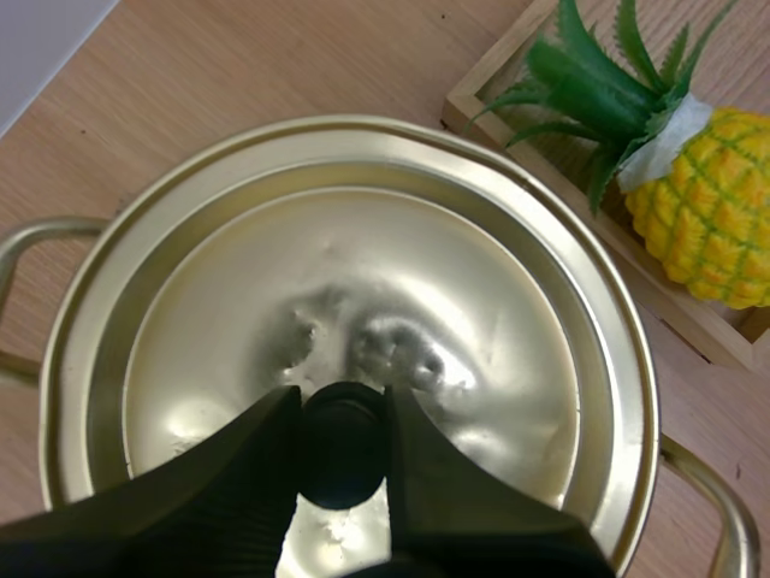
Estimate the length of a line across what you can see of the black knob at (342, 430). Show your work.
Real size ≈ 3.1 cm
Opposite edges: (342, 382), (342, 509)
Size in the image = 509 - 382 = 127 px
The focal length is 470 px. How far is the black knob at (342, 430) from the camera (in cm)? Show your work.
Depth = focal length · real size / size in the image = 470 · 3.1 / 127 = 11.5 cm
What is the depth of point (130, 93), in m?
0.212
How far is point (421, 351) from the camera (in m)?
0.143
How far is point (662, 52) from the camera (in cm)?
19.6
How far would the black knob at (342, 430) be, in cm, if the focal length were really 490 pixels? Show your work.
Depth = focal length · real size / size in the image = 490 · 3.1 / 127 = 12.0 cm
